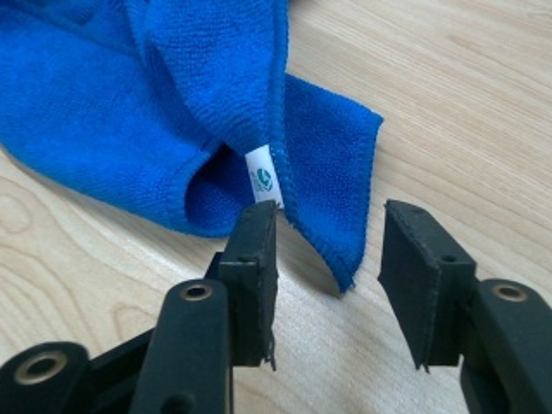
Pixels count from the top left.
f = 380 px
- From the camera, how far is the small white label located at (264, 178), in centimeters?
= 11.9
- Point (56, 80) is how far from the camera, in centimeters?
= 18.3
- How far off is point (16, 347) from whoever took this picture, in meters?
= 0.128
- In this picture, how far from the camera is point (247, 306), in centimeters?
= 7.3
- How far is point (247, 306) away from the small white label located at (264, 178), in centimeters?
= 5.4
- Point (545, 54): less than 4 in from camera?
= no
